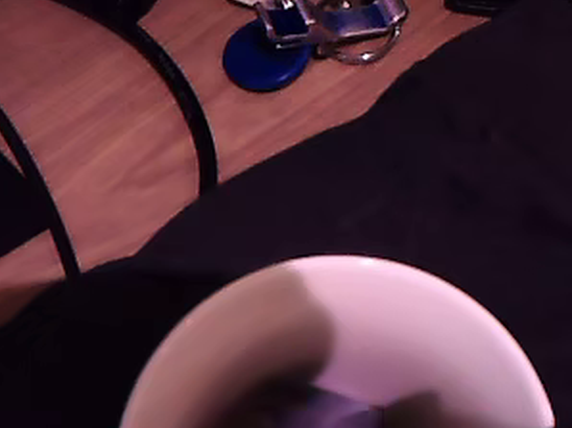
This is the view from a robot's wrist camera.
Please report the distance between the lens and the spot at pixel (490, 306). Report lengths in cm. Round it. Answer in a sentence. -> From the lens, the spot at pixel (490, 306) is about 23 centimeters away.
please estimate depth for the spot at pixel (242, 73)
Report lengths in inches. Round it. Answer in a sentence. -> Relative to the camera, the spot at pixel (242, 73) sits at a depth of 12 inches.
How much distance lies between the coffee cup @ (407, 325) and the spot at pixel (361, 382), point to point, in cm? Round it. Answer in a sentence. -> Going straight from the coffee cup @ (407, 325) to the spot at pixel (361, 382) covers 3 centimeters.
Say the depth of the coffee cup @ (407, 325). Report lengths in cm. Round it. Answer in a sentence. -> Relative to the camera, the coffee cup @ (407, 325) sits at a depth of 18 centimeters.
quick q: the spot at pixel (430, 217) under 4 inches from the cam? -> No.
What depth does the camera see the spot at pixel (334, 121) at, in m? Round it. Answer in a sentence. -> Seen from the camera, the spot at pixel (334, 121) lies at a depth of 0.30 meters.
